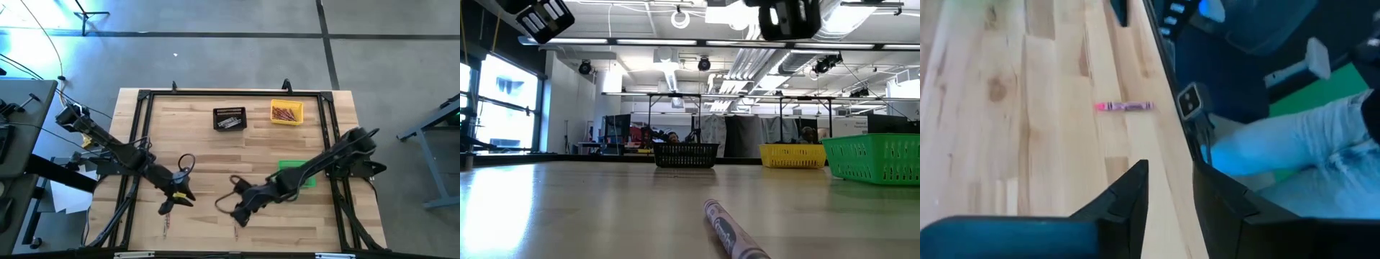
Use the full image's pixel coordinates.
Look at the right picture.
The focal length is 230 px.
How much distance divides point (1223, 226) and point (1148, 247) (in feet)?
0.713

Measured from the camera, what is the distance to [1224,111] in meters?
1.001

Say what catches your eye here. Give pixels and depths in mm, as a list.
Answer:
- pink crayon [1126,107]: 342 mm

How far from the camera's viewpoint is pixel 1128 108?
344mm

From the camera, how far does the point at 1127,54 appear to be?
0.399 meters

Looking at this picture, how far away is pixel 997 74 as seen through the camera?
280 millimetres

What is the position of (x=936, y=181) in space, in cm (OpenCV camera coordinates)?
(-19.4, 4.5, 20.8)

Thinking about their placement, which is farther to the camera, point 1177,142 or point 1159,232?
point 1177,142

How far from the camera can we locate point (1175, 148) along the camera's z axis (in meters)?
0.347

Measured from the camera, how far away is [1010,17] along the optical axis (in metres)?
0.330

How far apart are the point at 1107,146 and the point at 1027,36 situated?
195mm

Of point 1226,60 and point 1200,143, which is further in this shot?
point 1226,60

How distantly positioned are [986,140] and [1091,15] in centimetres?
27.6

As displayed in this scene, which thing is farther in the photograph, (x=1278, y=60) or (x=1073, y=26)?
(x=1278, y=60)

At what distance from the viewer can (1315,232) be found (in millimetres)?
37

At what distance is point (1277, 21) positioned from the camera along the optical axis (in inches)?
41.06

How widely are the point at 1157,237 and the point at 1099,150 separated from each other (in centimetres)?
12.4

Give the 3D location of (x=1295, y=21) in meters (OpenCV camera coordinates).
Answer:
(0.642, -0.490, 1.031)
